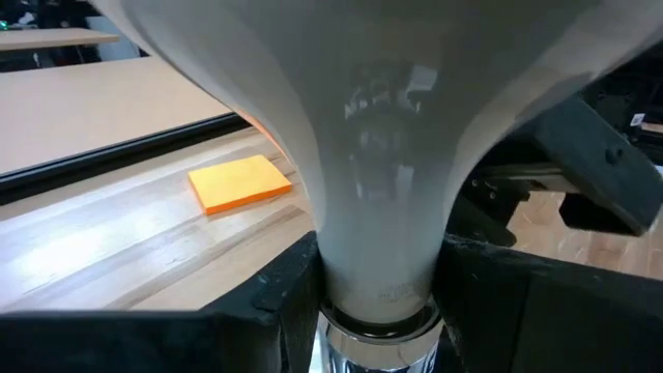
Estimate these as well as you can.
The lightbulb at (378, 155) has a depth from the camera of 6 cm.
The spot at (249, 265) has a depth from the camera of 23 cm.
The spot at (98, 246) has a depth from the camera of 24 cm.
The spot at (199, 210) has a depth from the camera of 28 cm.
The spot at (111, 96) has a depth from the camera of 56 cm.
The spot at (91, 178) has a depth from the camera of 33 cm.
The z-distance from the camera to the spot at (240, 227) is 26 cm.
